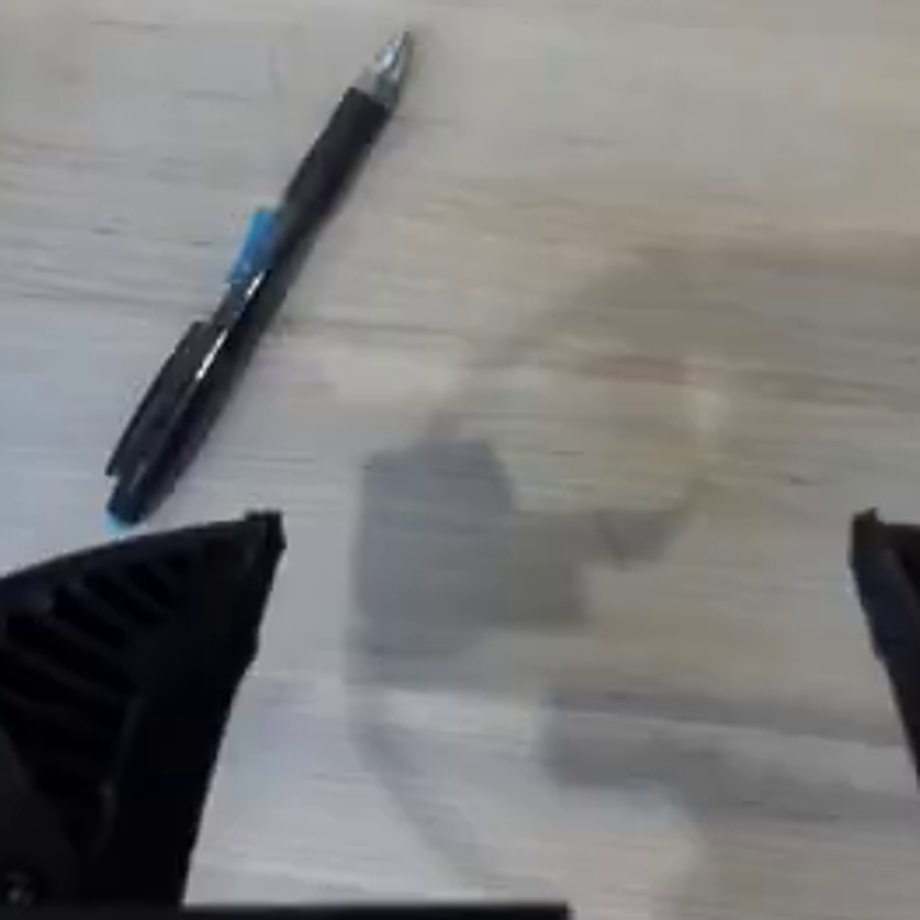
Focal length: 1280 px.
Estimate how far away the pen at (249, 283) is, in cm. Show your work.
True size ≈ 14.3 cm
Edge pixels: (113, 521), (388, 42)
Size in the image = √((388 - 113)² + (521 - 42)²) = 552 px
Depth = focal length · true size / size in the image = 1280 · 14.3 / 552 = 33.2 cm
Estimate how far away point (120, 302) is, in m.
0.337
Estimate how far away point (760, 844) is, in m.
0.341
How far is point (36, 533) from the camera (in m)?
0.342
